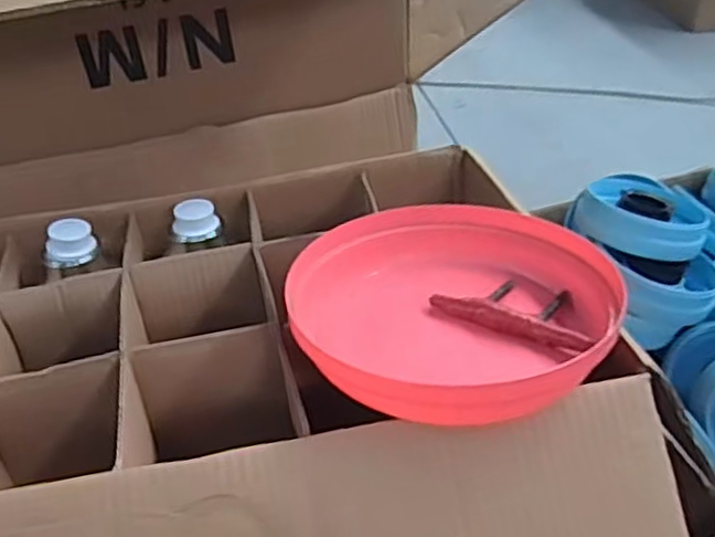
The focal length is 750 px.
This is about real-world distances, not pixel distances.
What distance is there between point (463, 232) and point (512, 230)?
3.9 centimetres

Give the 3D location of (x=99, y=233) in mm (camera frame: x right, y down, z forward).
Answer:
(-252, -34, 723)

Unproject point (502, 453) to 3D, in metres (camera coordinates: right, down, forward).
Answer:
(0.092, 0.117, 0.478)

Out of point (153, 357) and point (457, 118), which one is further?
point (457, 118)

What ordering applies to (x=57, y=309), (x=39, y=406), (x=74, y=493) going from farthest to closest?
1. (x=57, y=309)
2. (x=39, y=406)
3. (x=74, y=493)

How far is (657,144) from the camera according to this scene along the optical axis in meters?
1.881

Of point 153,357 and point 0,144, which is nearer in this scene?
point 153,357

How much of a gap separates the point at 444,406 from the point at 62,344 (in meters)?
0.367

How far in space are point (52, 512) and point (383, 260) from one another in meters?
0.298

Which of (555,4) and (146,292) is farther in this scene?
(555,4)

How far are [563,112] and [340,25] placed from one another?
4.041 ft

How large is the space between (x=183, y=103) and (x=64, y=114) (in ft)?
0.425

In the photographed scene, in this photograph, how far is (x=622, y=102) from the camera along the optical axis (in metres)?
1.911

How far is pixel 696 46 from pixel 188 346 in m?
2.214

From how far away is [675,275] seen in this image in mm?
791

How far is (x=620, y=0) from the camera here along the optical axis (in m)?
2.388

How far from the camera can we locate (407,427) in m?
0.469

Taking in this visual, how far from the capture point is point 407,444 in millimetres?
469

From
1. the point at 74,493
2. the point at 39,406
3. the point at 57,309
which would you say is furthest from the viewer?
the point at 57,309

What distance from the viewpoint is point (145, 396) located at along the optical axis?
0.579m

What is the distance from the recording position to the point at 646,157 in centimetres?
188.7

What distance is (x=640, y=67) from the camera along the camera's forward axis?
2376mm

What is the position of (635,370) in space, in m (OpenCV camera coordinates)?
(0.184, 0.068, 0.504)
